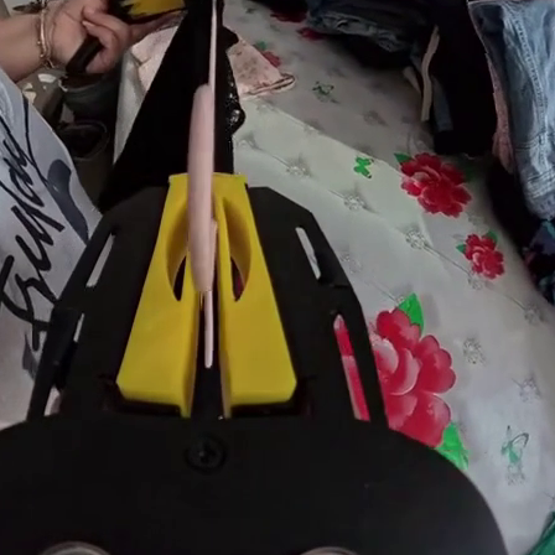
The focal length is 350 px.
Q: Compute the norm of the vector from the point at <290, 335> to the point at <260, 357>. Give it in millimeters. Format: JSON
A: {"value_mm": 8}
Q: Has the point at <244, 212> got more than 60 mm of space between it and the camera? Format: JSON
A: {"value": true}
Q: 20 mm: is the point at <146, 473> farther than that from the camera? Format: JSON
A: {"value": true}
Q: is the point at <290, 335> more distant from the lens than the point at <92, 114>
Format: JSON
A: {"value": false}
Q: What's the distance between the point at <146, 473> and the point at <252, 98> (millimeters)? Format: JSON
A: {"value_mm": 800}
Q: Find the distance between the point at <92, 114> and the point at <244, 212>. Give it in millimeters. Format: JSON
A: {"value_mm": 1264}
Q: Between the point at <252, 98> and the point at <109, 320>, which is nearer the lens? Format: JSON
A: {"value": "point at <109, 320>"}
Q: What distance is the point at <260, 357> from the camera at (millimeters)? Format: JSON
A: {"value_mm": 71}
